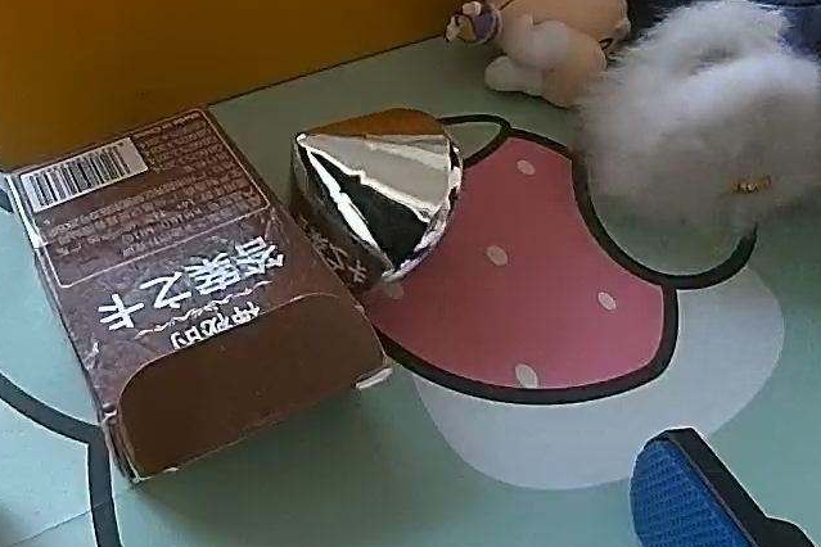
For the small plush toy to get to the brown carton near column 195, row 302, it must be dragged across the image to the left.
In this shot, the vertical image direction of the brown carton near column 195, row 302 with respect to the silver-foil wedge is down.
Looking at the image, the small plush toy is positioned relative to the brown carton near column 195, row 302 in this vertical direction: up.
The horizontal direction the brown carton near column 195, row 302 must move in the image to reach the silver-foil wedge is right.
